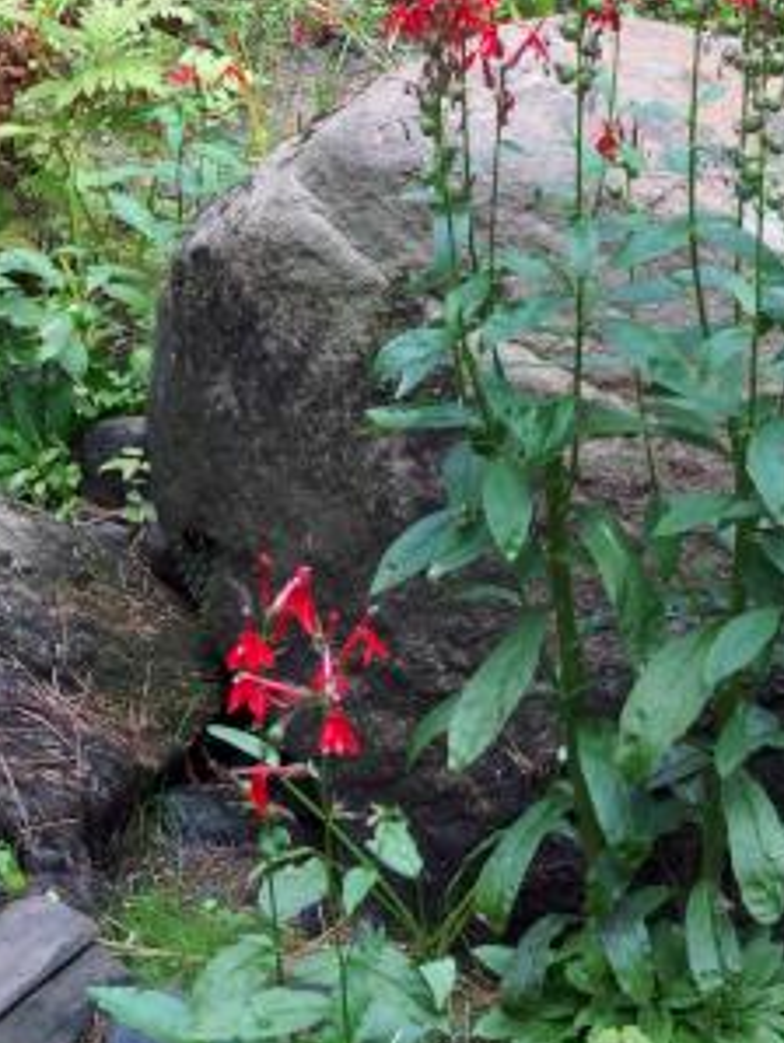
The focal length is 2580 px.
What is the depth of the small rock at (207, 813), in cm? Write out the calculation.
Endpoints: (161, 820), (252, 820)
Physical size ≈ 13.6 cm
Apparent size = 252 − 161 = 91 px
Depth = focal length × physical size ÷ apparent size = 2580 × 13.6 ÷ 91 = 385.6 cm
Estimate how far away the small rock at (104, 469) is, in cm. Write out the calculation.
Endpoints: (111, 415), (111, 509)
Physical size ≈ 16.4 cm
Apparent size = 509 − 415 = 94 px
Depth = focal length × physical size ÷ apparent size = 2580 × 16.4 ÷ 94 = 450.1 cm
